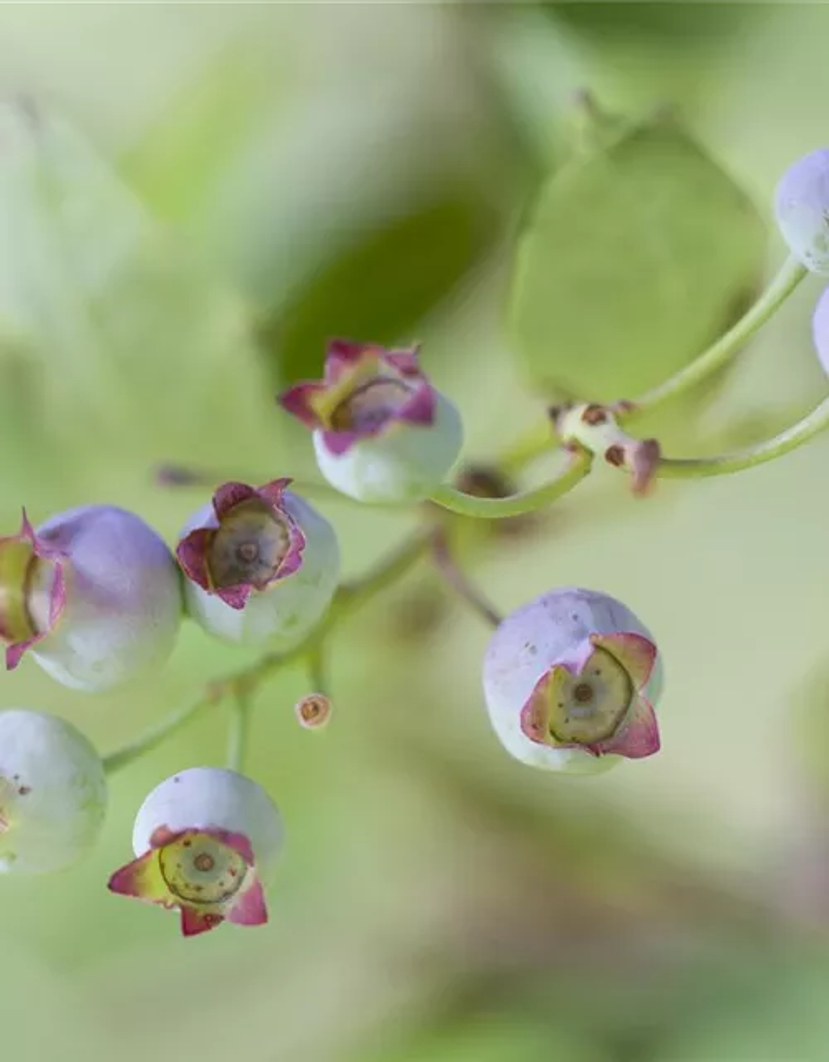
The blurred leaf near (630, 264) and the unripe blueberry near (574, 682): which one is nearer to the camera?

Should be the unripe blueberry.

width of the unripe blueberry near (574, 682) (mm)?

I'd put it at 11 mm.

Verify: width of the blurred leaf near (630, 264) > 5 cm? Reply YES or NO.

NO.

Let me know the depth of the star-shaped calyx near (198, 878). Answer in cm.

Maybe 13.5 cm.

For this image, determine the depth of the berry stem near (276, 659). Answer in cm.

15.0 cm or so.

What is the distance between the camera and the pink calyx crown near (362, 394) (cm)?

It's 12.9 cm away.

